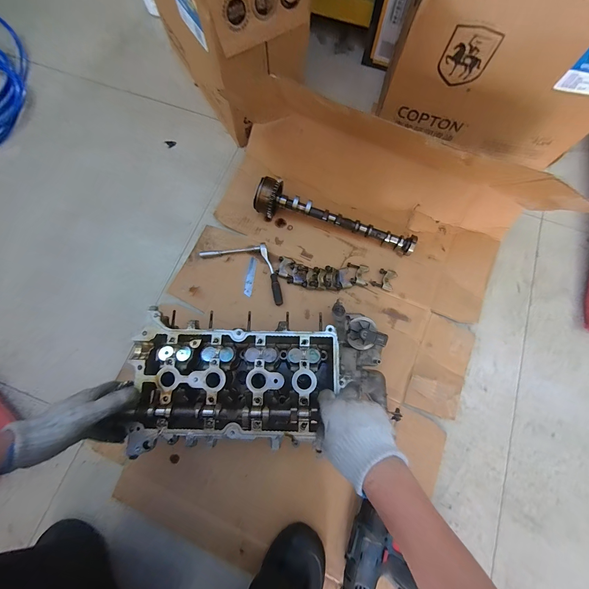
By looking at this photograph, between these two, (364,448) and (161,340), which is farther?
(161,340)

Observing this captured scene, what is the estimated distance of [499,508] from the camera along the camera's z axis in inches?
19.63

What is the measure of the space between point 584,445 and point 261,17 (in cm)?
103.6

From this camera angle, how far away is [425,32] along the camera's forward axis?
508 millimetres

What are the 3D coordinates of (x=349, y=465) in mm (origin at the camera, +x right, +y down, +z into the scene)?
(65, 204, 314)

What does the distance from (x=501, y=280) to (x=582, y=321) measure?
0.182 m

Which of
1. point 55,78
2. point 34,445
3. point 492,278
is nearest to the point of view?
point 34,445

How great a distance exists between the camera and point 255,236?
0.645 m

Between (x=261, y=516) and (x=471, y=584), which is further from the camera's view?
(x=261, y=516)

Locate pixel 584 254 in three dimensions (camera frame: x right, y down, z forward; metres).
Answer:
(0.695, -0.096, 0.633)

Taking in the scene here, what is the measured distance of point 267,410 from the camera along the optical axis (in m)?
0.415

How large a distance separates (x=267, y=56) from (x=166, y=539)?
97.6 cm

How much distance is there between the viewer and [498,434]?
0.532 meters

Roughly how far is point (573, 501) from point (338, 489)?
0.445 m

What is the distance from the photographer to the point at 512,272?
62.6 cm

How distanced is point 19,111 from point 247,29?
2.441 ft

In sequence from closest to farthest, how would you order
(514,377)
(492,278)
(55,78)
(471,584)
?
(471,584)
(514,377)
(492,278)
(55,78)

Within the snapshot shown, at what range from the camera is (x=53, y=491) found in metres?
0.505

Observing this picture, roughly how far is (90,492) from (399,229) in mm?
860

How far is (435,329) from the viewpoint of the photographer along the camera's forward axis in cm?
57.7

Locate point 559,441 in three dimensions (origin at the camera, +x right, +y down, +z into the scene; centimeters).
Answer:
(52.8, 29.3, 52.7)

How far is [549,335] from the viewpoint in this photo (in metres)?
0.579
